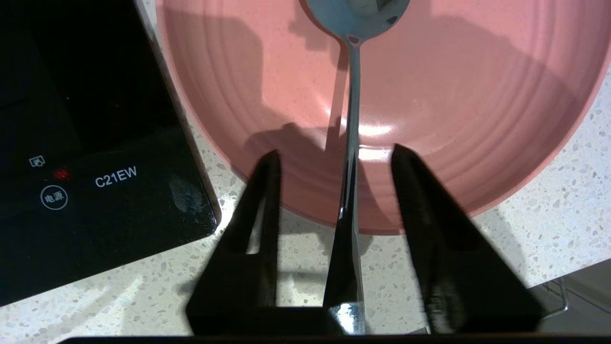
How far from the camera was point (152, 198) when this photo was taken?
0.158 meters

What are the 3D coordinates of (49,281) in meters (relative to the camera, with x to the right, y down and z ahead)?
(-0.137, 0.056, 0.164)

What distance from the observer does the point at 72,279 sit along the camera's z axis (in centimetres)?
16.4

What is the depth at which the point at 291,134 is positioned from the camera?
0.159 metres

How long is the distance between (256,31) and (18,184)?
0.142 meters

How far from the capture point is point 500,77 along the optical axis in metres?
0.159

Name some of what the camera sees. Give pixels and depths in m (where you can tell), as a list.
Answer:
- black cooktop (95, 144): 0.154 m
- spoon (351, 144)
- pink plate (454, 95): 0.163 m

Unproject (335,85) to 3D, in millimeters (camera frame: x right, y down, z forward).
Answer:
(15, -46, 158)

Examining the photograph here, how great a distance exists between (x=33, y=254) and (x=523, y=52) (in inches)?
10.75

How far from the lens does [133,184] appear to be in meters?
0.157

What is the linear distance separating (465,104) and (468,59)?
0.023 m

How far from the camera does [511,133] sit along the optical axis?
0.157m

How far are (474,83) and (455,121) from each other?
2.1 cm

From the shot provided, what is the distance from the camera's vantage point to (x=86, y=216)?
158 millimetres

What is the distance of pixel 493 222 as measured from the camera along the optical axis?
0.177 meters
